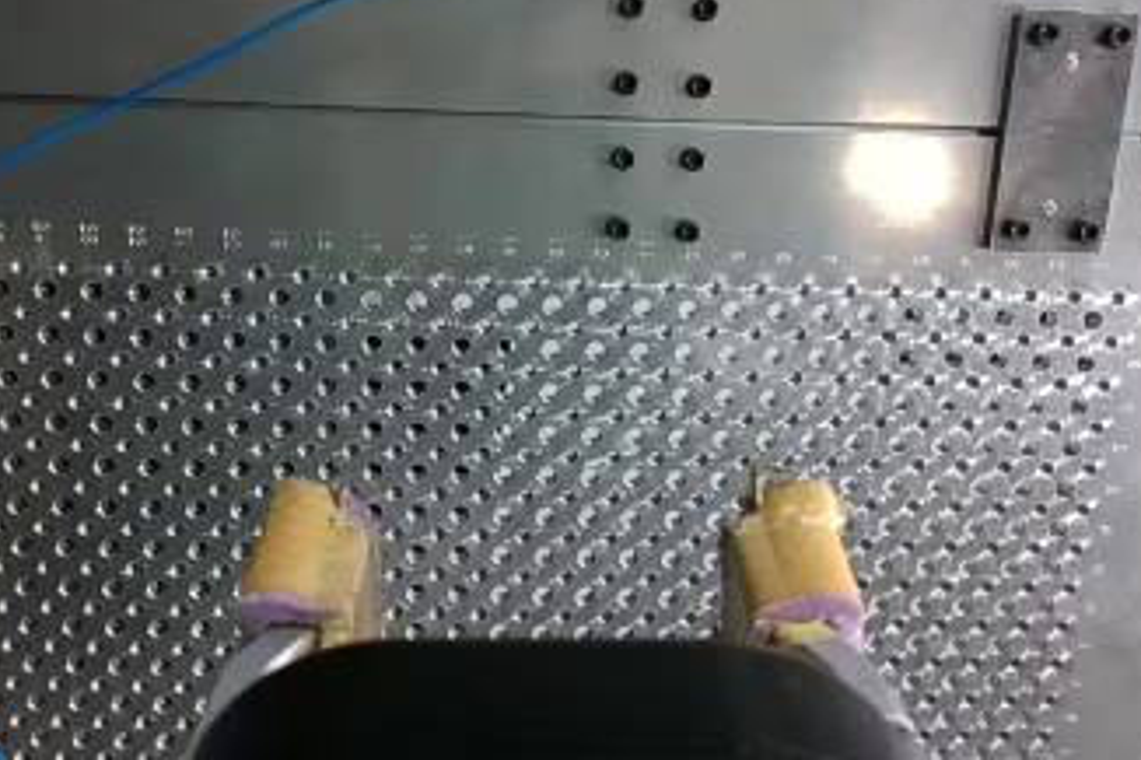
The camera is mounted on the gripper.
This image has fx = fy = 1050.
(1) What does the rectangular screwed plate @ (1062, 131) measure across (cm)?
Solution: About 5.0 centimeters.
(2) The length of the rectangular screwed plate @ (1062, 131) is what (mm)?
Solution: About 96 millimeters.
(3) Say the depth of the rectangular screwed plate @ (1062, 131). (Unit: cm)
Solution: About 44.1 centimeters.
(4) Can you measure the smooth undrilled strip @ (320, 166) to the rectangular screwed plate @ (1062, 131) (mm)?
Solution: About 309 millimeters.
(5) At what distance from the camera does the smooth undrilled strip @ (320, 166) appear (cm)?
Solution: About 43.6 centimeters.
